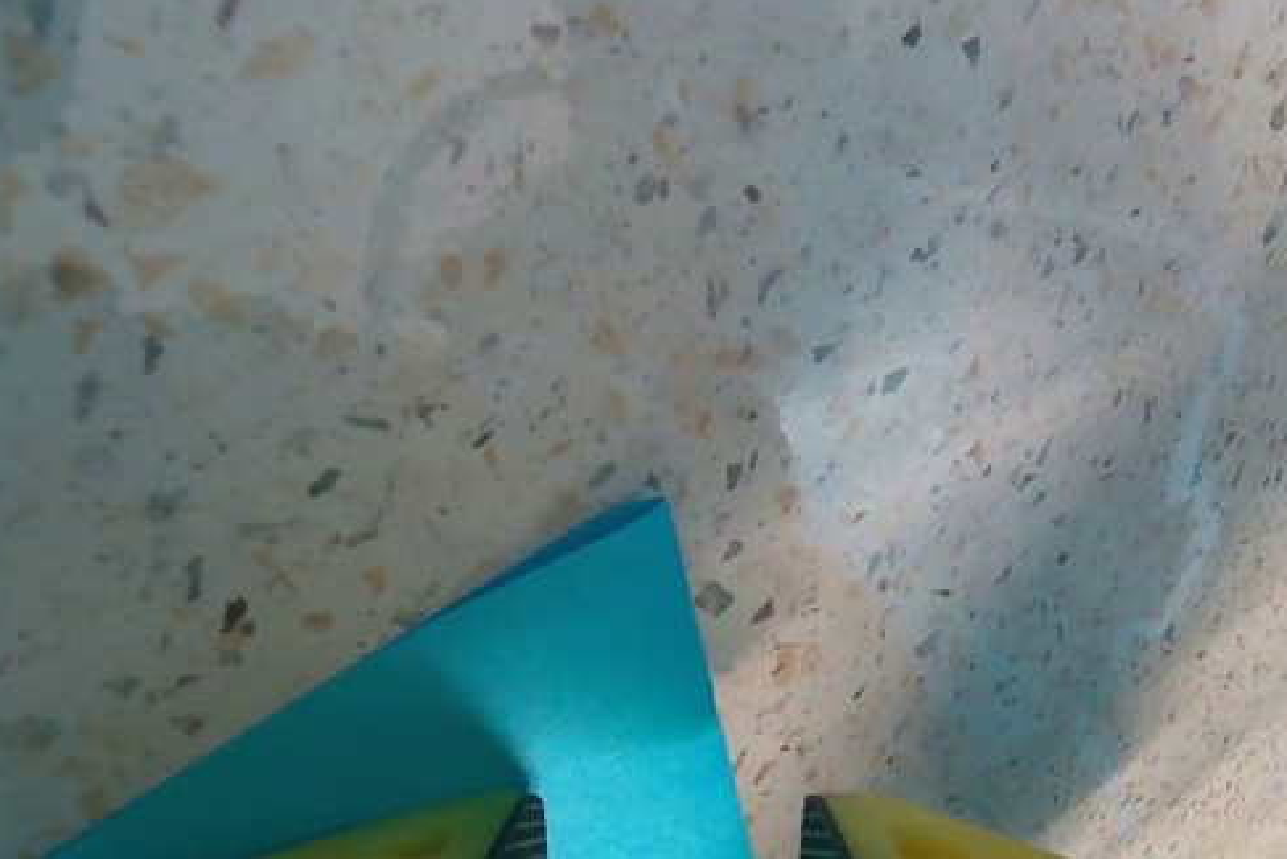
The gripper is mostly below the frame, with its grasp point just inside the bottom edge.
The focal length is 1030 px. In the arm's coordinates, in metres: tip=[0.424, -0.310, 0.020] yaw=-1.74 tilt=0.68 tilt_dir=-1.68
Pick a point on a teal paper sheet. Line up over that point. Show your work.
Teal paper sheet: pixel (561, 683)
Where the gripper would land: (619, 791)
Error right in the image ≈ -0.007 m
Error up in the image ≈ 0.016 m
Image right, in the arm's axes = (cos(yaw), sin(yaw)) = (cos(-1.74), sin(-1.74)) = (-0.168, -0.986)
Image up, in the arm's axes = (-sin(yaw), cos(yaw)) = (0.986, -0.168)
Move = error right × image right + error up × image up = -0.007 × (-0.168, -0.986) + 0.016 × (0.986, -0.168) = (0.017, 0.004) m
Goal = tip + move = (0.424, -0.310) + (0.017, 0.004) = (0.441, -0.306) m
Length of the move = √(0.017² + 0.004²) = 0.017 m
Lined up before moving (within 0.02 m)? 0.017 < 0.02, so yes
